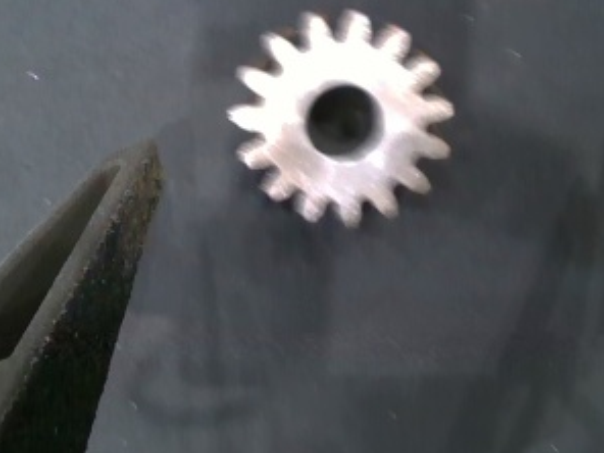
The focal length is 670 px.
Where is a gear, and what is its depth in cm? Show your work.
Pixel: (358, 154)
Edge pixels: (236, 106), (429, 126)
Apparent size = sqrt((429 - 236)^2 + (126 - 106)^2) = 194 px
Actual size: about 3.9 cm
Depth = focal length * actual size / apparent size = 670 * 3.9 / 194 = 13.5 cm
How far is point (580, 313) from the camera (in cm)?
16.9
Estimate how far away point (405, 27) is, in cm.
14.9
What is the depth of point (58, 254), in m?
0.094
